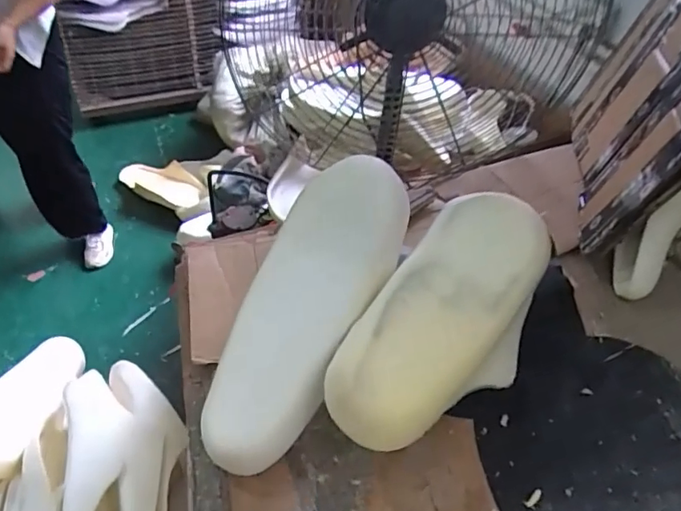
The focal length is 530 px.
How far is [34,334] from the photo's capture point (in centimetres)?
180.8

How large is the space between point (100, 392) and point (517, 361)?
0.848 metres

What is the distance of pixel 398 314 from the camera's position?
0.688 meters

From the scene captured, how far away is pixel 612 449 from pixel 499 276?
0.258 metres

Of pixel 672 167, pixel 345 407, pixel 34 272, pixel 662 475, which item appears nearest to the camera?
pixel 345 407

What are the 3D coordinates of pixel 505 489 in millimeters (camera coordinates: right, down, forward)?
(199, 287, 674)

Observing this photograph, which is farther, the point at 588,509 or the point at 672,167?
the point at 672,167

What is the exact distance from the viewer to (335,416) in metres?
0.633

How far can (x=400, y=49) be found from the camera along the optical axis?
3.518 feet

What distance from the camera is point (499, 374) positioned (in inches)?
28.81

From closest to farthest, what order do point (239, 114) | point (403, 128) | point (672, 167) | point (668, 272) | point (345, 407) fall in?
point (345, 407) → point (672, 167) → point (668, 272) → point (403, 128) → point (239, 114)

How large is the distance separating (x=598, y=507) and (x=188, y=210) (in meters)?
1.710

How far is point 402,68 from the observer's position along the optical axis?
1.064 meters

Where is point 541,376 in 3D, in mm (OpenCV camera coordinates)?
(274, 168, 771)

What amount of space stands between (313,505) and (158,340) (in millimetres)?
1217

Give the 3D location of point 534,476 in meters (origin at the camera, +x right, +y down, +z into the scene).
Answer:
(0.237, 0.274, 0.686)

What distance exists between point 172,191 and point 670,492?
82.35 inches

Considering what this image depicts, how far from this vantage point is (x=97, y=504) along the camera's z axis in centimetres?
101.6

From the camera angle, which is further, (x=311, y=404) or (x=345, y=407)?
(x=311, y=404)

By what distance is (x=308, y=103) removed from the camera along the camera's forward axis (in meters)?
1.166

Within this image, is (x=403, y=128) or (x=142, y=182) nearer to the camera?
(x=403, y=128)

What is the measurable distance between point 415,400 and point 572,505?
22.8cm

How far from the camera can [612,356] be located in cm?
80.9
